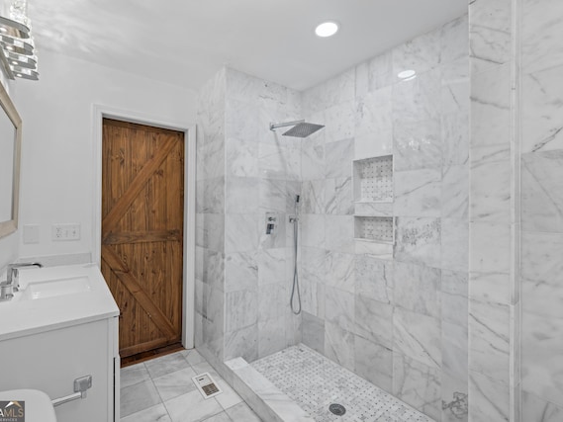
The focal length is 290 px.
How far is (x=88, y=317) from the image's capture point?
1052mm

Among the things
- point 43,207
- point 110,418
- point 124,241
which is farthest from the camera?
point 124,241

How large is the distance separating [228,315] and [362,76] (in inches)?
83.8

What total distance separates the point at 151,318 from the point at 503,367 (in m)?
2.53

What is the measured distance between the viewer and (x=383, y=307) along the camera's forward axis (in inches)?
81.4

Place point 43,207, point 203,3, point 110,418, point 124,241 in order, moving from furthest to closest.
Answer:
point 124,241
point 43,207
point 203,3
point 110,418

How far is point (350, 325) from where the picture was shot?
2.30 metres

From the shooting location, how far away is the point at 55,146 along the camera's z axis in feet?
6.80

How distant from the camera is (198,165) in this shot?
2.70 m

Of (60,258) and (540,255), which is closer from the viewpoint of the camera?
(540,255)

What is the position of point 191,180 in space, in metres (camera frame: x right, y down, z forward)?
(-0.84, -0.28, 2.69)

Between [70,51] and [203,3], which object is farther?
[70,51]

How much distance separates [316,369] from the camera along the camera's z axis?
7.73ft

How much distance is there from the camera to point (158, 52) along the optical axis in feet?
6.88

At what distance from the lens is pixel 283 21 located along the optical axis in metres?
1.77

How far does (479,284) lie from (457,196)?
0.68 meters

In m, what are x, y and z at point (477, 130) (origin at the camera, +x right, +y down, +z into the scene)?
(0.79, -0.32, 1.18)

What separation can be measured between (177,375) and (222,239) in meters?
1.12

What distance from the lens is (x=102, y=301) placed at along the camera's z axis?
124 centimetres

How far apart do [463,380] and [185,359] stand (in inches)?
81.9

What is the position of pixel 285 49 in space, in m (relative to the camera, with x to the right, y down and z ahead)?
(0.03, -1.15, 2.08)

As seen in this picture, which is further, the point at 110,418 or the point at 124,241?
the point at 124,241

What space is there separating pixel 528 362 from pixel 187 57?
8.55 ft
